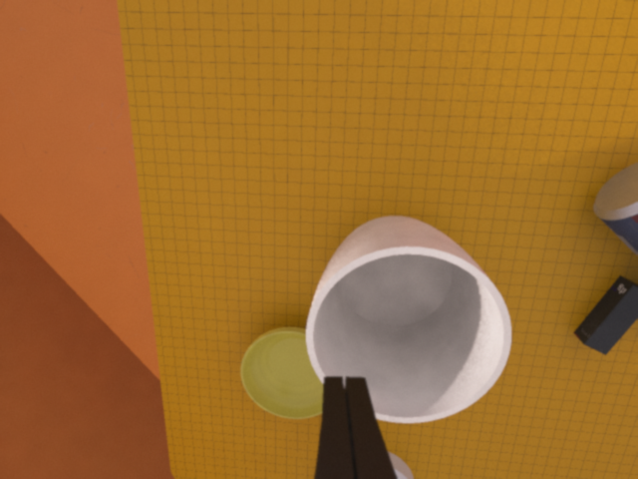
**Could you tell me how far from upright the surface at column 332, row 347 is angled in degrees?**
about 4°

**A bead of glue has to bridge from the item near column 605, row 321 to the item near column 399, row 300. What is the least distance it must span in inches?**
about 4 inches

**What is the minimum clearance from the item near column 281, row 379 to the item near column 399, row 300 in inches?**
about 1 inch

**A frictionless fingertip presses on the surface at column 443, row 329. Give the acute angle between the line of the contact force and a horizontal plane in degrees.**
about 9°

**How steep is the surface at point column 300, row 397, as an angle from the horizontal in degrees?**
about 38°

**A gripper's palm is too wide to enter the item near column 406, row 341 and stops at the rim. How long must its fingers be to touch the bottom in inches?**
about 4 inches

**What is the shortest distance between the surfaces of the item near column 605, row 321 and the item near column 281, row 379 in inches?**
about 7 inches

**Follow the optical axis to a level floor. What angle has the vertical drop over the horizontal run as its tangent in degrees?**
about 70°

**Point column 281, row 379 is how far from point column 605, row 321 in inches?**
about 11 inches

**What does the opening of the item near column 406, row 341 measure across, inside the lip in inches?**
about 4 inches

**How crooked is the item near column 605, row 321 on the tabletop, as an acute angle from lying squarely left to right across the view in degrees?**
about 65°

